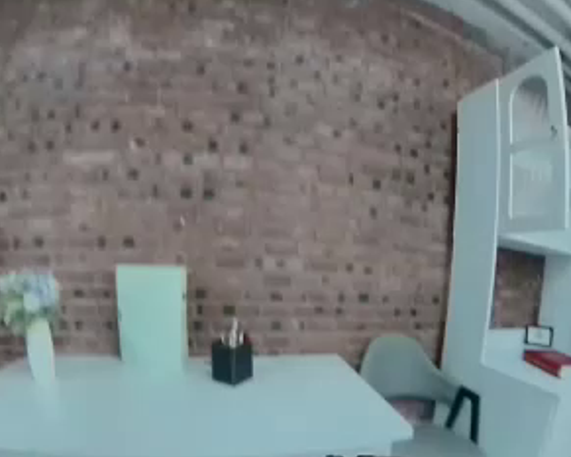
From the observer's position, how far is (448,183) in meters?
1.239

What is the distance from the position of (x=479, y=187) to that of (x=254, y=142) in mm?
935

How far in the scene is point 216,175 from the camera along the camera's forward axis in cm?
117.3

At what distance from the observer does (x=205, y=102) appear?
47.76 inches

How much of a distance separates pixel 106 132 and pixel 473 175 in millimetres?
1518

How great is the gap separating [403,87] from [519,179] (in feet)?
2.107

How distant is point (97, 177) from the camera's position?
115.6cm

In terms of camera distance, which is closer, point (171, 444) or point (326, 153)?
point (171, 444)

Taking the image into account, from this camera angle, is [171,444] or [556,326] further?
[556,326]

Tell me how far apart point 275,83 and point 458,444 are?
164.6cm

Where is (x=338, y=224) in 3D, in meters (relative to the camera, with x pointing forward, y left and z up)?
(1.170, -0.205, 0.020)

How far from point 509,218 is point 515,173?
0.668 feet

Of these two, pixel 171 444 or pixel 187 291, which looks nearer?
pixel 171 444

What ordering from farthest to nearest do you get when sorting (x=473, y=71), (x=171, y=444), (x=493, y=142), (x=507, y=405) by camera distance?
(x=473, y=71), (x=493, y=142), (x=507, y=405), (x=171, y=444)

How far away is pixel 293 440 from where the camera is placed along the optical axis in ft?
1.737

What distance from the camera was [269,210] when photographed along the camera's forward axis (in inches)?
45.78

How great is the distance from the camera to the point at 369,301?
1137 millimetres

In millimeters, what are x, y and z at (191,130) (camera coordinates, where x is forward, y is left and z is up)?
(1195, 367, 389)

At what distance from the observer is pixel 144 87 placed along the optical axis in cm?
121.5

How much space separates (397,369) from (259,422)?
2.393ft

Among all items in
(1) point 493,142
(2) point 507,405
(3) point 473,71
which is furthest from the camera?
(3) point 473,71

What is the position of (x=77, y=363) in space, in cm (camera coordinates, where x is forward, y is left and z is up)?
(88.2, 74.6, -41.5)

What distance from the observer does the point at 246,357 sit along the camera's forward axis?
0.844 meters
